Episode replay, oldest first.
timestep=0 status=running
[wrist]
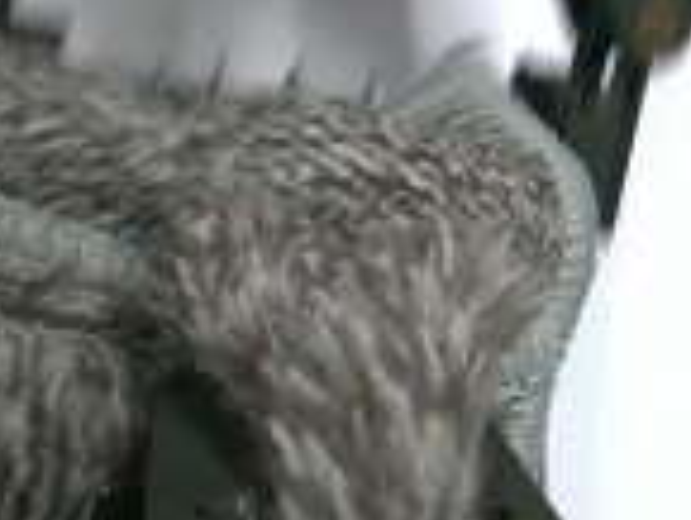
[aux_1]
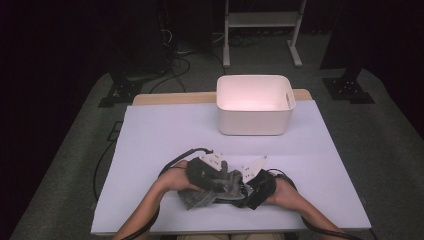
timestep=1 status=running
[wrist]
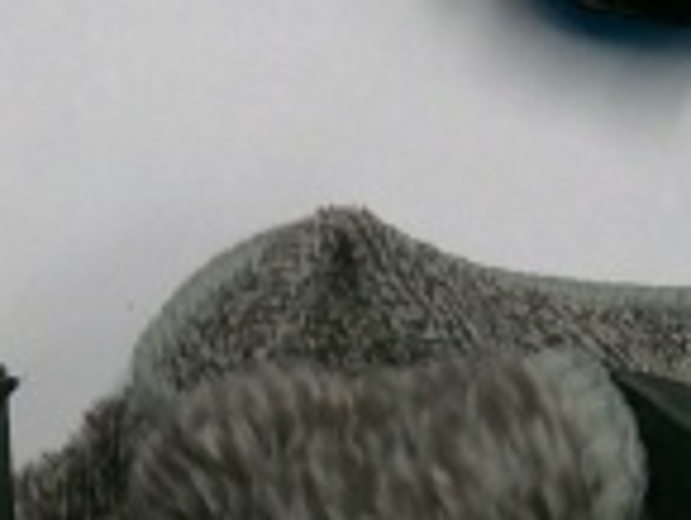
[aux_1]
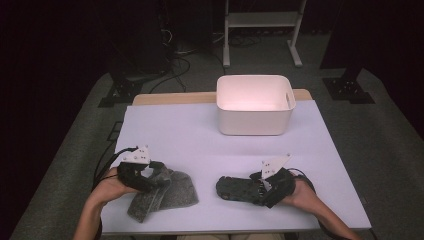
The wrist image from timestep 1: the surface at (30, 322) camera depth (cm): 19.4
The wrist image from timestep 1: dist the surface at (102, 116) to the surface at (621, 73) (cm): 11.7
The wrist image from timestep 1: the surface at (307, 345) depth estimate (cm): 18.0
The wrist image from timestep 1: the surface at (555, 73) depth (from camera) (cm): 24.5
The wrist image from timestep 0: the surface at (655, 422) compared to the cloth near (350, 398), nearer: cloth near (350, 398)
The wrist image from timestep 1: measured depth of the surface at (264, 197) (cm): 21.7
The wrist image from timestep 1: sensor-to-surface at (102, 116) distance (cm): 22.3
